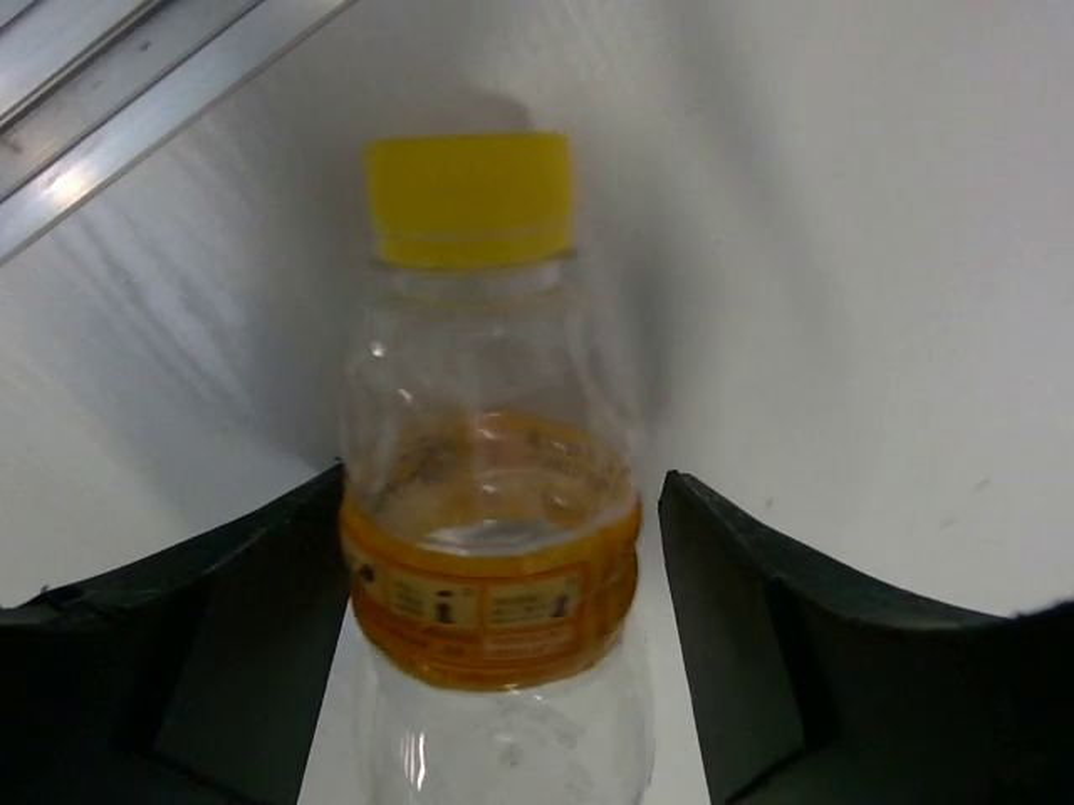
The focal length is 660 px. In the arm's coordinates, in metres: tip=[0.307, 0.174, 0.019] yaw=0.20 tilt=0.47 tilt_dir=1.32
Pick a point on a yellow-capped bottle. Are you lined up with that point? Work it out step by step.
Yellow-capped bottle: at (490, 519)
Going straight down, the gripper lands at: (510, 482)
Error right in the picture ≈ -0.009 m
Error up in the picture ≈ 0.015 m, ignoring height (the point only appears below the landing spot because of the viewpoint)
Picture right, in the arm's axes = (cos(yaw), sin(yaw)) = (cos(0.20), sin(0.20)) = (0.980, 0.199)
Picture up, in the arm's axes = (-sin(yaw), cos(yaw)) = (-0.199, 0.980)
Move = error right × picture right + error up × picture up = -0.009 × (0.980, 0.199) + 0.015 × (-0.199, 0.980) = (-0.012, 0.013) m
Target = tip + move = (0.307, 0.174) + (-0.012, 0.013) = (0.295, 0.187) m
Distance to move = √((-0.012)² + 0.013²) = 0.018 m
Lined up (within 0.02 m)? 0.018 < 0.02, so yes
